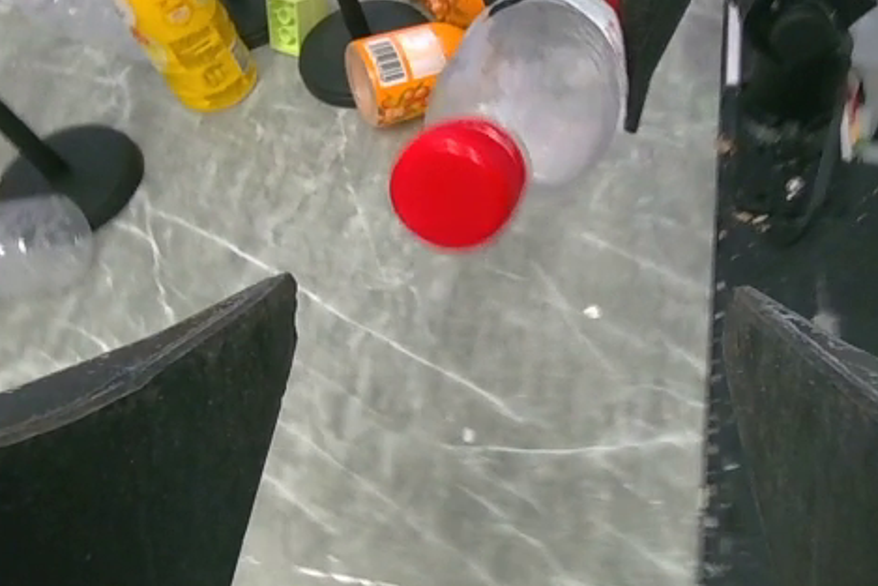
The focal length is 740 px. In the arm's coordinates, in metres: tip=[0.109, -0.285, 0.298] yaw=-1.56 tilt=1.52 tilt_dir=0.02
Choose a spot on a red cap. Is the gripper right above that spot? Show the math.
Red cap: at (459, 173)
Going straight down, the gripper lands at: (578, 577)
Offset right in the image ≈ -0.014 m
Offset up in the image ≈ 0.037 m
Image right, in the arm's axes = (cos(yaw), sin(yaw)) = (cos(-1.56), sin(-1.56)) = (0.011, -1.000)
Image up, in the arm's axes = (-sin(yaw), cos(yaw)) = (1.000, 0.011)
Move = offset right * image right + offset up * image up = -0.014 * (0.011, -1.000) + 0.037 * (1.000, 0.011) = (0.037, 0.014) m
Target = tip + move = (0.109, -0.285) + (0.037, 0.014) = (0.146, -0.271) m
Length of the move = sqrt(0.037^2 + 0.014^2) = 0.040 m
Lined up (within 0.02 m)? 0.040 >= 0.02, so no
